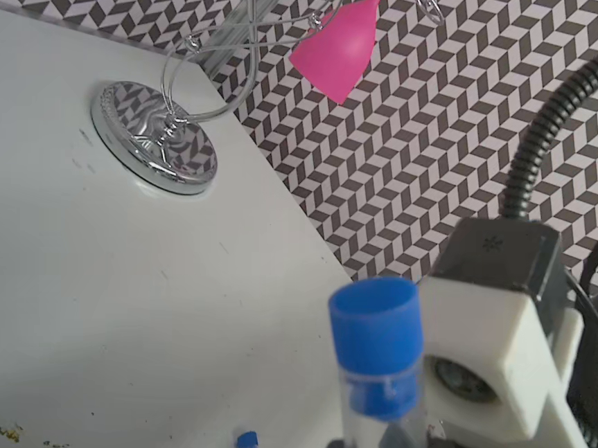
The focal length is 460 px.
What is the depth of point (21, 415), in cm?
27.3
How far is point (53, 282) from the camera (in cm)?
33.9
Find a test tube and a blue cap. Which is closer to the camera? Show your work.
Test tube: at (361, 324), depth ≈ 6.7 cm
Blue cap: at (246, 445), depth ≈ 37.1 cm
Comparison: 6.7 < 37.1
Closer to the camera: test tube
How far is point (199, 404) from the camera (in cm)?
37.2
